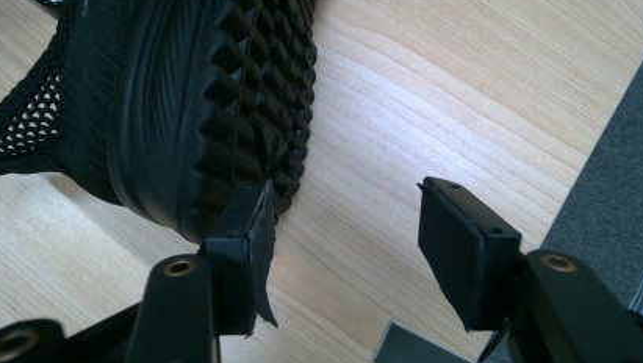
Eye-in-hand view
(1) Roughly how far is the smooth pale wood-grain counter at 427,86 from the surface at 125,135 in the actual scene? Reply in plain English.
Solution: Roughly 0.146 meters in a straight line.
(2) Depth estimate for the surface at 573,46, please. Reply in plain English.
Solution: It's 0.189 meters away.
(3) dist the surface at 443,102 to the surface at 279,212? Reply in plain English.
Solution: They're about 0.104 meters apart.
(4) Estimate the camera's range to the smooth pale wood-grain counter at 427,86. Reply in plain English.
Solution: I'd estimate 0.181 meters.
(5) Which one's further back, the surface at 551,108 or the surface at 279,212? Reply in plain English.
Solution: The surface at 551,108 is farther.
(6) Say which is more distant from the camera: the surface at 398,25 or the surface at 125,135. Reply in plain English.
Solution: I think the surface at 398,25.
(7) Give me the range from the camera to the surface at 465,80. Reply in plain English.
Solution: Looks like 0.183 meters.
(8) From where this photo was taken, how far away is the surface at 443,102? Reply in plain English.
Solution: That's 0.180 meters.
